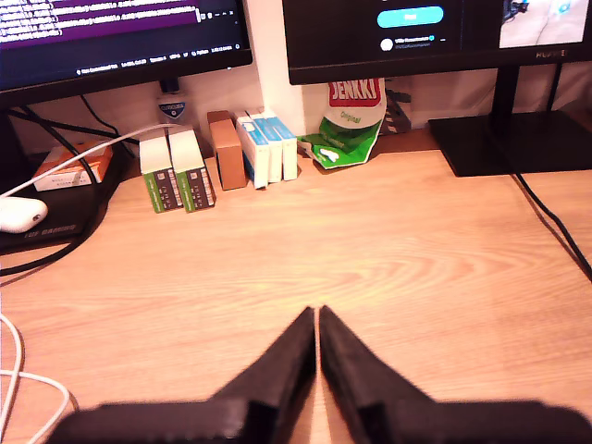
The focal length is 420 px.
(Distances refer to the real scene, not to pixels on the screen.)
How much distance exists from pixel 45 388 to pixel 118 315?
0.07 metres

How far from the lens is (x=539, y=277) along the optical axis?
1.057ft

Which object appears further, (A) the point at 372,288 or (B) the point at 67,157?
(B) the point at 67,157

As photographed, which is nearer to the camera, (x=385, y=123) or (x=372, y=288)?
(x=372, y=288)

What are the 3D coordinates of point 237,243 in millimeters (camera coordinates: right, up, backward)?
(-66, -13, -400)

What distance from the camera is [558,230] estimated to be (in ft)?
1.22

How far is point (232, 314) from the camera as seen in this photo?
0.32m

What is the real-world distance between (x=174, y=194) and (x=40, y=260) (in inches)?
5.51

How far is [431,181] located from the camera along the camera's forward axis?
0.47m

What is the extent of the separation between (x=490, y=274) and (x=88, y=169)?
44.2 centimetres

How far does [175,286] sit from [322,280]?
124 mm

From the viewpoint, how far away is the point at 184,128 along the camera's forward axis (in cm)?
55.9

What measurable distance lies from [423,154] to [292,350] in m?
0.49

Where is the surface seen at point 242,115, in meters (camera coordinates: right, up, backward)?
(-0.089, 0.161, -0.582)

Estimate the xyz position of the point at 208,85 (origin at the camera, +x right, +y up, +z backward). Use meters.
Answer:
(-0.133, 0.198, -0.571)

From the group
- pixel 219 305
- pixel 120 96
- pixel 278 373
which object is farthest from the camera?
pixel 120 96

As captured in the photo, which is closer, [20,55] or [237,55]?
[20,55]

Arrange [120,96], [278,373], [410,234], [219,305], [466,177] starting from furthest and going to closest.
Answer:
1. [120,96]
2. [466,177]
3. [410,234]
4. [219,305]
5. [278,373]

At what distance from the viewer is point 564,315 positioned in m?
0.29

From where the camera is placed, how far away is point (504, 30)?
431 millimetres

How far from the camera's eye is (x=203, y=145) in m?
0.61

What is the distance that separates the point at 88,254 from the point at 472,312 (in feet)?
1.14

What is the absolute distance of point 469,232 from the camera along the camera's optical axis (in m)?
0.38
